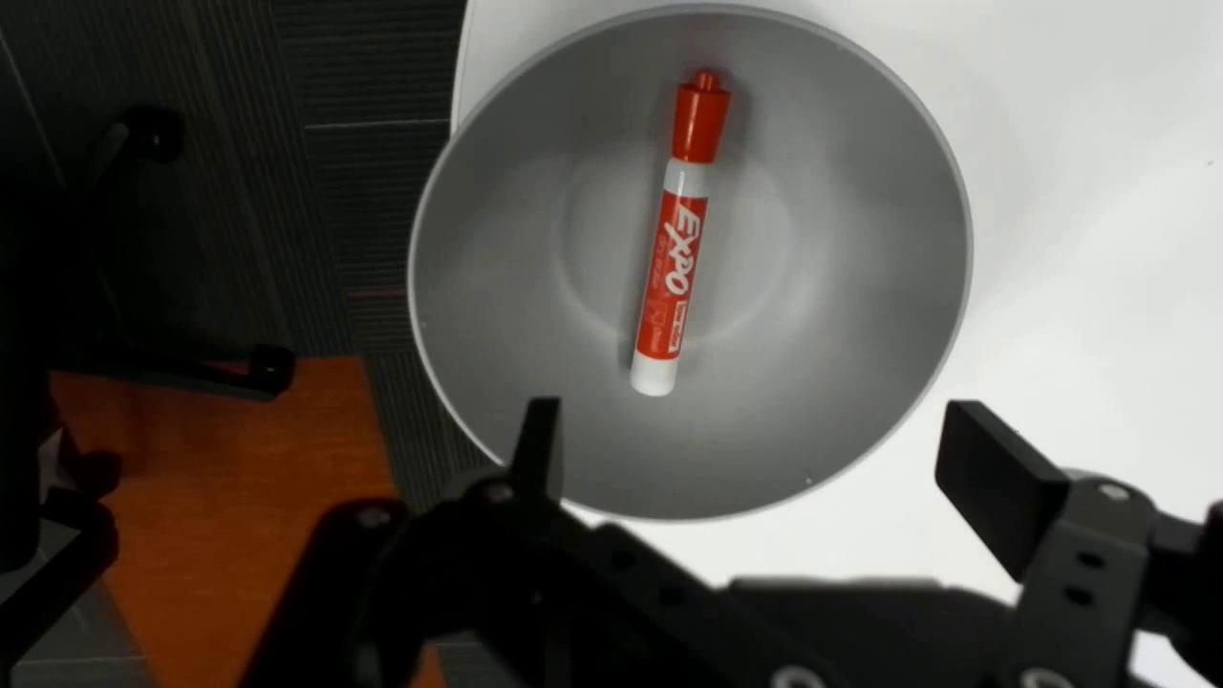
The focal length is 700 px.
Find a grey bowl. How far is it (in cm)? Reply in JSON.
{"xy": [841, 306], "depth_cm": 26.3}
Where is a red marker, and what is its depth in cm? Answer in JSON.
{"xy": [674, 258], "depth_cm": 25.2}
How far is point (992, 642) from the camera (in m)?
0.078
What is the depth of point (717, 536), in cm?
34.9
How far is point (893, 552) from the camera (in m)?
0.357
